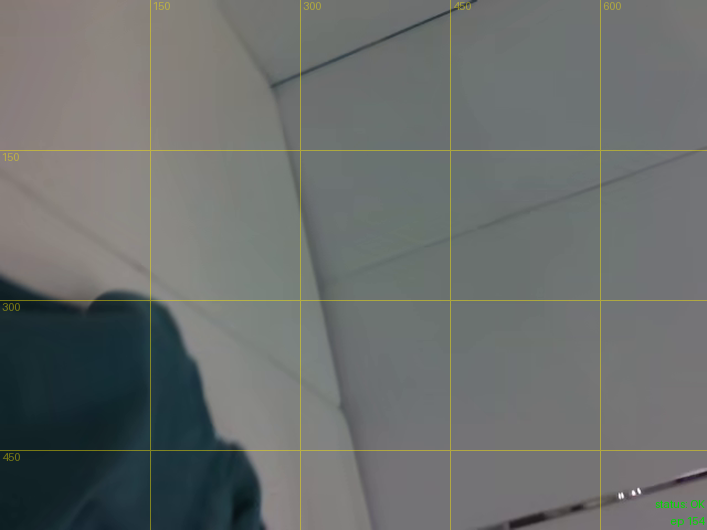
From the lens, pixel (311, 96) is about 108.8 centimetres away.
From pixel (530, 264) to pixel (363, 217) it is 24.9 centimetres.
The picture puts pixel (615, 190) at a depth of 85.9 centimetres.
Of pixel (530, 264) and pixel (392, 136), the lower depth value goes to pixel (530, 264).
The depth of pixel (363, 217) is 97.7 centimetres.
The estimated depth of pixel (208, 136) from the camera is 73.9 centimetres.
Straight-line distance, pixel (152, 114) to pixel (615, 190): 57.5 centimetres.
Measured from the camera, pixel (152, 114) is 60.6 centimetres away.
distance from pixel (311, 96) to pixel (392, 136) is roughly 17.0 centimetres
